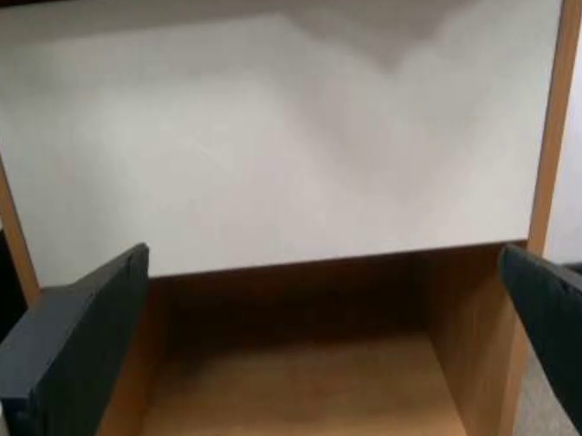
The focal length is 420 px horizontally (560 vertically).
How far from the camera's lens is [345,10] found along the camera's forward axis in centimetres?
24.5

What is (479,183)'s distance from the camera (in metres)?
0.29

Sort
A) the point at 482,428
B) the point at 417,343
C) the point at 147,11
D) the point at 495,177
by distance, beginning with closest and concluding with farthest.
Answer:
the point at 147,11 < the point at 495,177 < the point at 482,428 < the point at 417,343

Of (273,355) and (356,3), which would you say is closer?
(356,3)

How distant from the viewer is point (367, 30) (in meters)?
0.25

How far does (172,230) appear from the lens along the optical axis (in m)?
0.30

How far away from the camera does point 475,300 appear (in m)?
0.41

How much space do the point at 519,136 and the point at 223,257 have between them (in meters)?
0.21

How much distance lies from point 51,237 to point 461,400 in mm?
409

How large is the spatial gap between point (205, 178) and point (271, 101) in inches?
2.32

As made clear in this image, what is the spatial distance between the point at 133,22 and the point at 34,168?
0.341ft

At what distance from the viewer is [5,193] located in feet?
0.94

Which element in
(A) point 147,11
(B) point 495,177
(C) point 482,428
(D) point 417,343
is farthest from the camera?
(D) point 417,343

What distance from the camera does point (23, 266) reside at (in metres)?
0.31

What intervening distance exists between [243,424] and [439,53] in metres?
0.36

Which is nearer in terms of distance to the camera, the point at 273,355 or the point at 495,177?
the point at 495,177

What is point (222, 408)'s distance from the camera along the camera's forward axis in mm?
498

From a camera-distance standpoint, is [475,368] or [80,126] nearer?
[80,126]

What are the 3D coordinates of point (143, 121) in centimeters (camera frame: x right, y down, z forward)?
(-9.3, -4.5, 26.7)

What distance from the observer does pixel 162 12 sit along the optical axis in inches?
9.62

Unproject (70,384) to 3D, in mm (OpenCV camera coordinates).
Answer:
(-44, 25, 83)

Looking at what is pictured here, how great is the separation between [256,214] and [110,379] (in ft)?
0.65

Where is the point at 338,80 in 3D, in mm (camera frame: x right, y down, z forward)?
(28, -62, 260)
